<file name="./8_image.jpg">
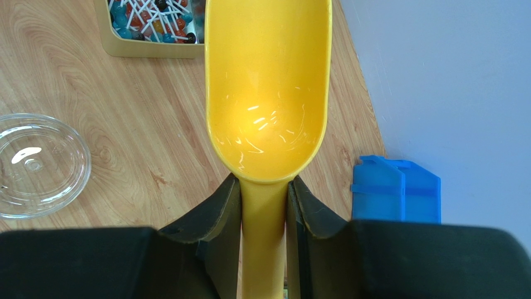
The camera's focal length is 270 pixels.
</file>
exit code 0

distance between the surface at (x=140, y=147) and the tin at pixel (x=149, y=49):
114 mm.
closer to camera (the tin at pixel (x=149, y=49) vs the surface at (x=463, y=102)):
The tin at pixel (x=149, y=49).
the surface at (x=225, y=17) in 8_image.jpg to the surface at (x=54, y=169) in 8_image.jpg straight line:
250 mm.
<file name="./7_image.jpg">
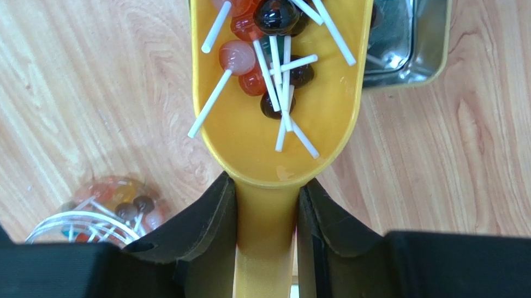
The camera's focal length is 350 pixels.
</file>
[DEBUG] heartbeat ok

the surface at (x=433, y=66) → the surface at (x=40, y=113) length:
272 mm.
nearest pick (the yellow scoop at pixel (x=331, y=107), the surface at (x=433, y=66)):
The yellow scoop at pixel (x=331, y=107).
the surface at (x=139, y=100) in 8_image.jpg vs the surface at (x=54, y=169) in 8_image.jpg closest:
The surface at (x=54, y=169) in 8_image.jpg.
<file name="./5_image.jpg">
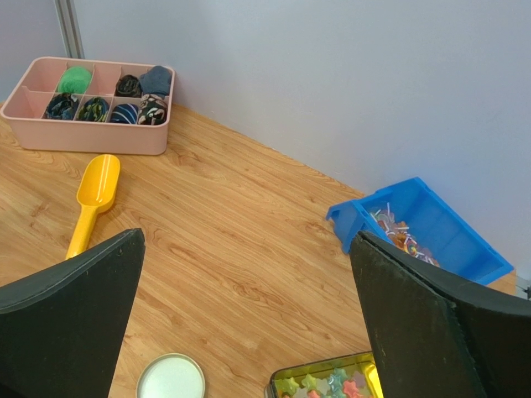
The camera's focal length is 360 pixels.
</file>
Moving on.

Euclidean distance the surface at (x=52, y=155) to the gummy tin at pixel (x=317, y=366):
622 mm.
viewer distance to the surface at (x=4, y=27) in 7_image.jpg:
225 mm.
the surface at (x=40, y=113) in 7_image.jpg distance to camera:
245 mm.
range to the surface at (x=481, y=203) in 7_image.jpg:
271 mm.
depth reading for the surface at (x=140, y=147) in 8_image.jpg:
312 mm.
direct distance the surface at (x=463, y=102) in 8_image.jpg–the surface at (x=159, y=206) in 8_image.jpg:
553 mm.
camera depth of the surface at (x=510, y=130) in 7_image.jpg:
250 mm.
